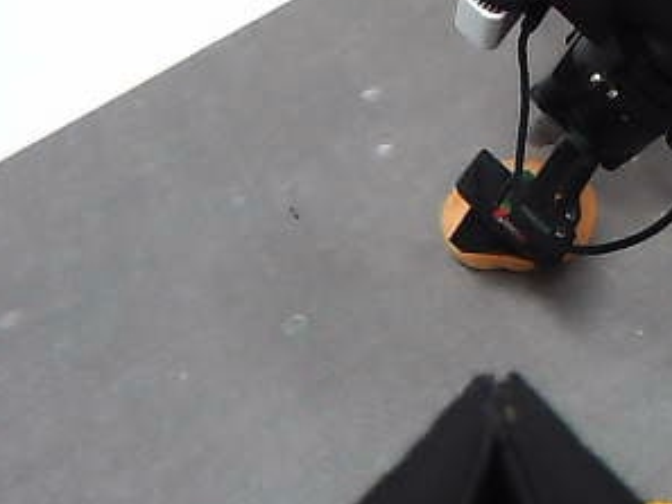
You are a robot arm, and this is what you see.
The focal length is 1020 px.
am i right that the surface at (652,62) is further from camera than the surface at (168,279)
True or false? False.
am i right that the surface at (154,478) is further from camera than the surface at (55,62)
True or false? False.
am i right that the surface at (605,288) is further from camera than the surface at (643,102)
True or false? True.
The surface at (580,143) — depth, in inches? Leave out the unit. 19
